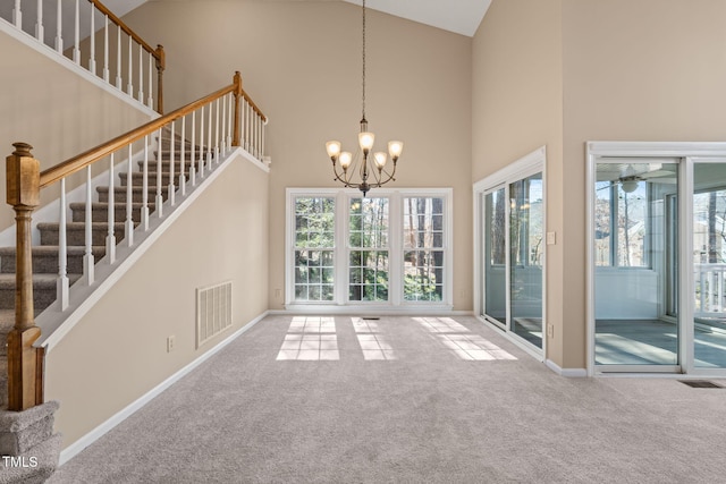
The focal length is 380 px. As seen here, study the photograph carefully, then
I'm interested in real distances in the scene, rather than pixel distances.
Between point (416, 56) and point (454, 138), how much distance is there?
58.6 inches

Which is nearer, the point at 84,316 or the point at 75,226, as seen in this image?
the point at 84,316

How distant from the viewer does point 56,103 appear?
3580mm

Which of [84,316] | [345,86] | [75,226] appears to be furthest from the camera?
[345,86]

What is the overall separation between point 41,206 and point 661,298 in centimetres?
580

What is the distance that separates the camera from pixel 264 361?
12.4 feet

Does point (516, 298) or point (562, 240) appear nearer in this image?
point (562, 240)

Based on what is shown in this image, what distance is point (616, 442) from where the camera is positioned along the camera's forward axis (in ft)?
7.48

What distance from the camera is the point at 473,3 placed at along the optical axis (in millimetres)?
5465

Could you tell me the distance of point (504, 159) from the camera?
480cm

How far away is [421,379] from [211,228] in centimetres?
254

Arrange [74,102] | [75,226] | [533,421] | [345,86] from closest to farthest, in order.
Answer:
[533,421]
[75,226]
[74,102]
[345,86]

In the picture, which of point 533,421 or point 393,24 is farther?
point 393,24

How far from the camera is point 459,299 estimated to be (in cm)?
620

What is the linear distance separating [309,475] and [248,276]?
139 inches

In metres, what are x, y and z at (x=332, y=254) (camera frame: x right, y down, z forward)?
(-0.50, 0.21, 6.24)

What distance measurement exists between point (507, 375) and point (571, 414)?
2.60 ft

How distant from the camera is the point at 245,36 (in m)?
6.13

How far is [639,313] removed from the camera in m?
3.56

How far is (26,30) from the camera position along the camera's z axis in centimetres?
502

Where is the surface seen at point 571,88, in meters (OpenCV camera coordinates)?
(1.88, -1.38, 3.39)

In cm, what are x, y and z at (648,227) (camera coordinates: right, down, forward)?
(269, -14, 354)

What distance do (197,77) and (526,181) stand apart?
17.5ft
